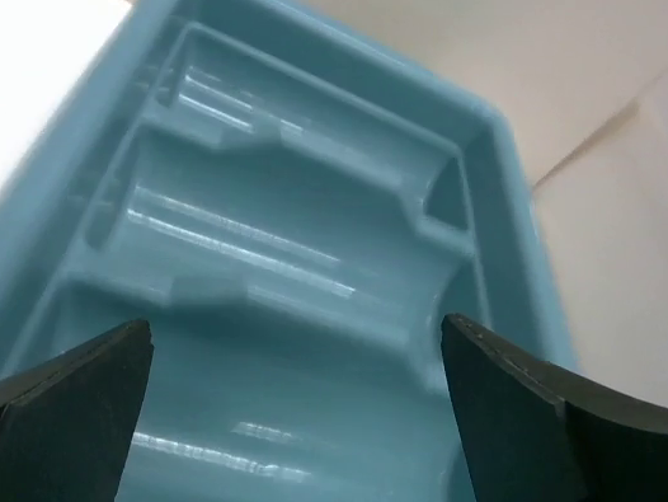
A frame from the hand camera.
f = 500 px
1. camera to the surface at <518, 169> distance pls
around 40 centimetres
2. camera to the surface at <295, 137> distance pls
around 32 centimetres
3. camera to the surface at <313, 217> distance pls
around 34 centimetres
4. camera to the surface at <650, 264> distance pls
around 42 centimetres
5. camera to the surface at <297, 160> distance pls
around 32 centimetres
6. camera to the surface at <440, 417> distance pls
around 30 centimetres
